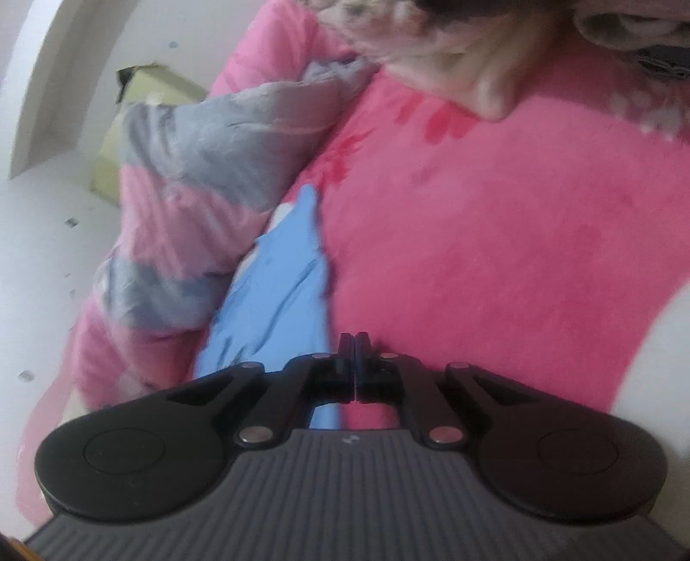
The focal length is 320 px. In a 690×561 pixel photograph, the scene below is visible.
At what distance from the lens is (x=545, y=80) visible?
0.447 ft

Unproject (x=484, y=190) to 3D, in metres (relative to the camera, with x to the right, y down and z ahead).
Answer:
(0.067, -0.038, 0.148)

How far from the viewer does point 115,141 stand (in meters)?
1.77

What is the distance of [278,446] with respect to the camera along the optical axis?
0.173ft

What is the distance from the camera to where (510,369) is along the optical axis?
9.3 cm

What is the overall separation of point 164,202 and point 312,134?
0.30m

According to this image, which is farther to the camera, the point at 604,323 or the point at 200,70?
the point at 200,70

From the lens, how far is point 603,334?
7.0 cm

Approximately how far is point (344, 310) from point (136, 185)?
55.2 centimetres

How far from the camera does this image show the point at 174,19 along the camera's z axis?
5.503 feet

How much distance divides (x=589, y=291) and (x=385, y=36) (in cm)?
17.2

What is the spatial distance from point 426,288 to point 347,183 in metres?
0.22

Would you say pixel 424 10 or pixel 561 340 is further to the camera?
pixel 424 10

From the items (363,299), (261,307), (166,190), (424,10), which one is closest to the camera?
(424,10)

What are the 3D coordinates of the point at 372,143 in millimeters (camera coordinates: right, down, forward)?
(24, -136, 339)

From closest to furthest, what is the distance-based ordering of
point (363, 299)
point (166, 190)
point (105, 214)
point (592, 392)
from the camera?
point (592, 392)
point (363, 299)
point (166, 190)
point (105, 214)

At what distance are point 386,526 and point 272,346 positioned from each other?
25.4 centimetres

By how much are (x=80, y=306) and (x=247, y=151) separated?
169.7 cm

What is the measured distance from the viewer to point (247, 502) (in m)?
0.04

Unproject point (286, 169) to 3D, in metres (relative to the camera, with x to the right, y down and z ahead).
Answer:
(-0.107, -0.164, 0.522)

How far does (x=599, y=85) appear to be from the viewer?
0.10 meters

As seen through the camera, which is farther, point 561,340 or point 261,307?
point 261,307

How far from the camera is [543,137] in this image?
0.13 meters
